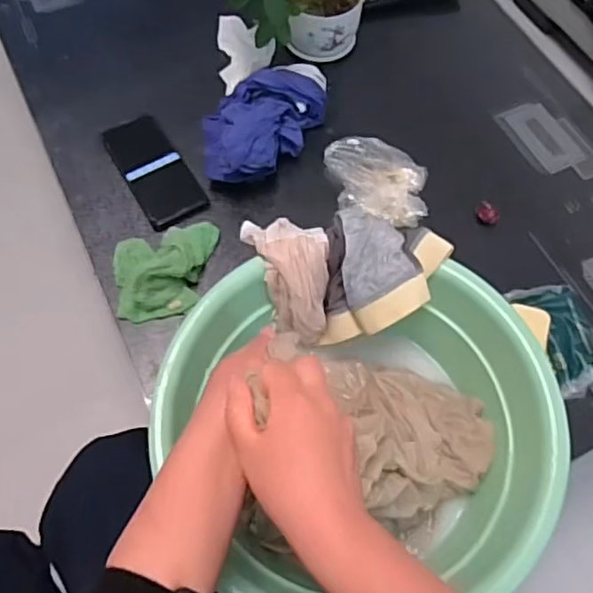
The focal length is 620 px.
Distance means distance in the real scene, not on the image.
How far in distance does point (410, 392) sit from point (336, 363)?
0.282 feet

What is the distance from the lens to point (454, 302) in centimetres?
60.2

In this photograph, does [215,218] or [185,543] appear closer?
[185,543]

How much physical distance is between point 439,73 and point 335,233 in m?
0.413

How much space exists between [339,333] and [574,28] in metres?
1.123

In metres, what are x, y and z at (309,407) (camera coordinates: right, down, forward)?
(0.008, 0.069, 0.383)

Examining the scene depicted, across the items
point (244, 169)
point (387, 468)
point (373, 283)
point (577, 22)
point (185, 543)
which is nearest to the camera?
point (185, 543)

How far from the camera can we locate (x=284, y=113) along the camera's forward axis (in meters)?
0.756

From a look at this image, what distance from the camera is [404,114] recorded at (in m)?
0.871

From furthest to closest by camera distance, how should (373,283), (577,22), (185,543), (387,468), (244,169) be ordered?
(577,22)
(244,169)
(373,283)
(387,468)
(185,543)

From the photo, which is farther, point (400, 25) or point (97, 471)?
point (400, 25)

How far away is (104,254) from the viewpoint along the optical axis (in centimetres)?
73.5

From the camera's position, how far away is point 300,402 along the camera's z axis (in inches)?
15.09

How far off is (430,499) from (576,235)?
40.9 centimetres

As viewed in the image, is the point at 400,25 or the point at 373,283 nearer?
the point at 373,283

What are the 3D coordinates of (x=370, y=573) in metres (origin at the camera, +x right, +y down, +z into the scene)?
(0.040, 0.151, 0.335)

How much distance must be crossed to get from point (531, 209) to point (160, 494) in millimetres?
609

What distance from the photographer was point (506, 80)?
0.851m

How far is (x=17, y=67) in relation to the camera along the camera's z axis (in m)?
0.858

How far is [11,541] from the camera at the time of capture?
621mm

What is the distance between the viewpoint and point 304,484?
357 mm

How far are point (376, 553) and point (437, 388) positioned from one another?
0.312 m

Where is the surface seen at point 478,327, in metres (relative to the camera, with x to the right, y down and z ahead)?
(0.173, 0.029, 0.589)
